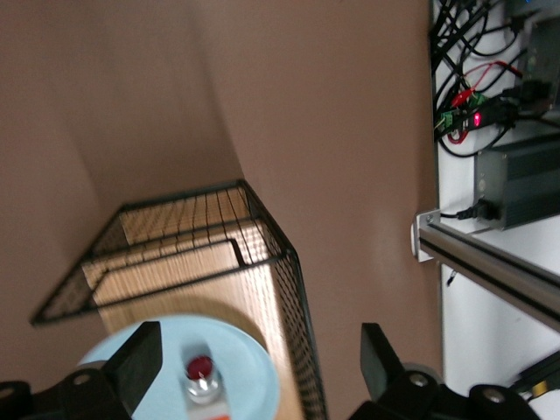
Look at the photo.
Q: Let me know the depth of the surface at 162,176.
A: 41.4 centimeters
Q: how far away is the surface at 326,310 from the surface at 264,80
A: 33.8 centimeters
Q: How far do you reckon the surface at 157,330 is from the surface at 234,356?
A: 19.2 centimeters
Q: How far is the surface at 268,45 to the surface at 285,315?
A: 30.8 centimeters
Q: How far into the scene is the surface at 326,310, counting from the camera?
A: 51.7 centimeters
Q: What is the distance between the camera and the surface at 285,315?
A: 32.3 centimeters
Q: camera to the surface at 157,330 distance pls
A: 14.6 centimeters
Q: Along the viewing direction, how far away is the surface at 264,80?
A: 41.2 centimeters
